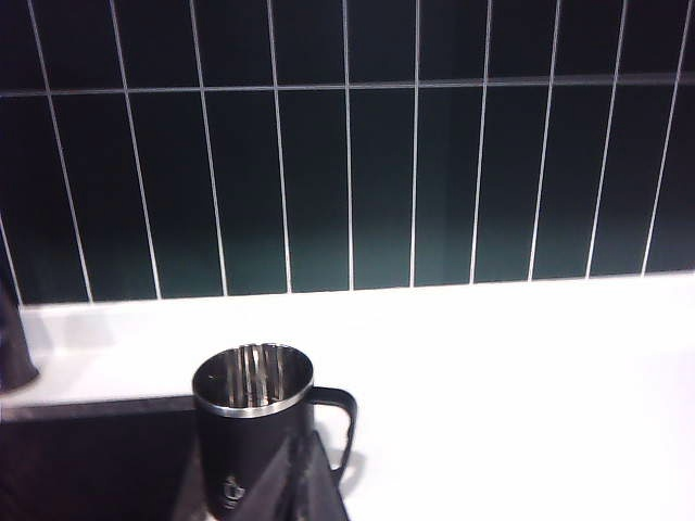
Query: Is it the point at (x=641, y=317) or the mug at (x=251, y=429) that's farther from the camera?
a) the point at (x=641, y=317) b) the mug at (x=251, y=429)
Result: a
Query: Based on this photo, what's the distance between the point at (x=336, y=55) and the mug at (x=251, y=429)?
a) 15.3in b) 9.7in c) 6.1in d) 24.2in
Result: a
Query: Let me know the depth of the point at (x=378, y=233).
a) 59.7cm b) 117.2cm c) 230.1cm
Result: a
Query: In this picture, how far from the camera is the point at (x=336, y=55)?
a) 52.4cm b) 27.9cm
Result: a
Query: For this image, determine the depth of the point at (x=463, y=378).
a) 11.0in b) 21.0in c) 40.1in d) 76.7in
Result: b
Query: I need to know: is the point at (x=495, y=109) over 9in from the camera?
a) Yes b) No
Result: a
